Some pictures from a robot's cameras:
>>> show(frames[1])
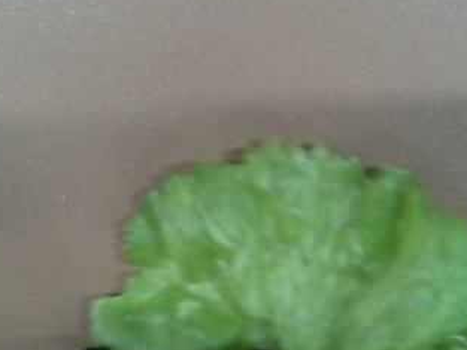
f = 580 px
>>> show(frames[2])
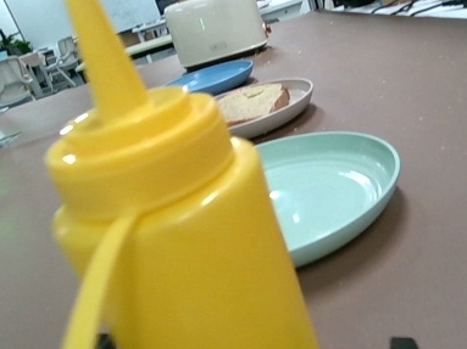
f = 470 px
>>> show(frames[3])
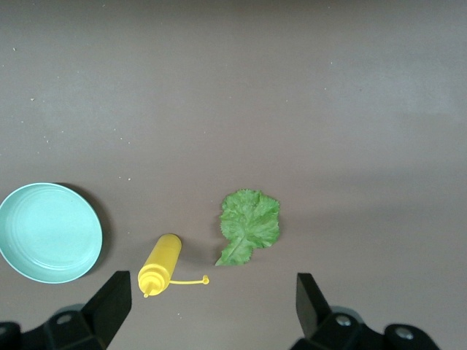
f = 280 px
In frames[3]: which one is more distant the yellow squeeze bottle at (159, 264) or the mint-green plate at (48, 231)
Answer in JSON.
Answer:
{"answer": "mint-green plate"}
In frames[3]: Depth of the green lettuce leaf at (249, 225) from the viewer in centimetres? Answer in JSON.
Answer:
{"answer_cm": 53.8}
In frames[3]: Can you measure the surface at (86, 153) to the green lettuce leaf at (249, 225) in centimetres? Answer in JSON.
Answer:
{"answer_cm": 33.7}
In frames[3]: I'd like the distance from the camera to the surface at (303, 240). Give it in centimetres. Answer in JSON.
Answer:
{"answer_cm": 55.9}
